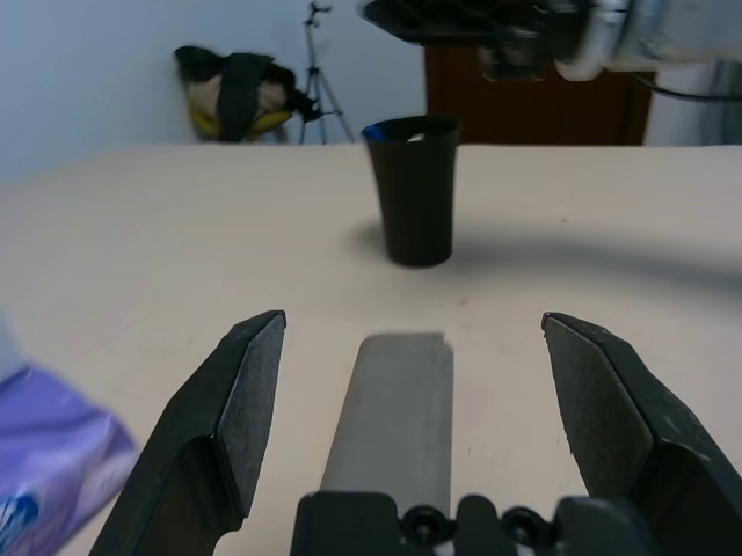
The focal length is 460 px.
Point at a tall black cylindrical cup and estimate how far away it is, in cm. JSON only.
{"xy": [413, 150], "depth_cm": 33.2}
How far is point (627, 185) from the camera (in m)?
0.49
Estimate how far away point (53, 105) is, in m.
1.26
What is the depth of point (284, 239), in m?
0.48
